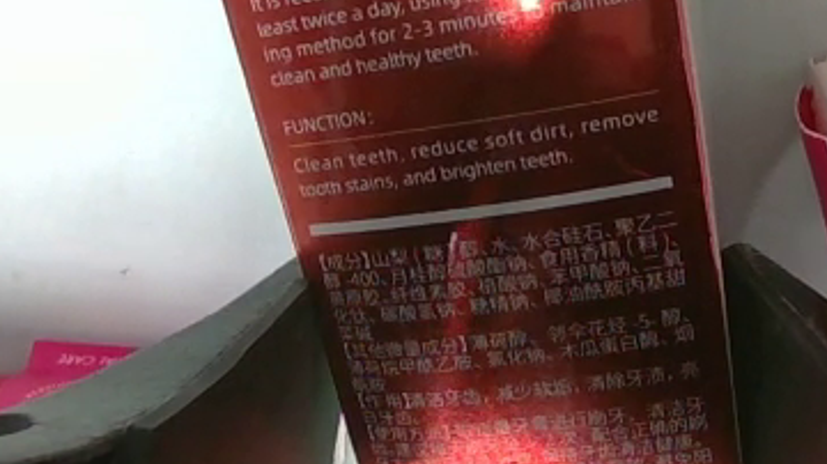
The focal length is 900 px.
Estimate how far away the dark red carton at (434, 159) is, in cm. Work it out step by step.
True size ~ 5.2 cm
Endpoints: (276, 182), (699, 122)
Size in the image = sqrt((699 - 276)**2 + (182 - 122)**2) = 427 px
Depth = focal length * true size / size in the image = 900 * 5.2 / 427 = 11.0 cm
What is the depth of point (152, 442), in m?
0.071
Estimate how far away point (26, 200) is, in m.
0.171
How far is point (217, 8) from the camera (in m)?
0.154
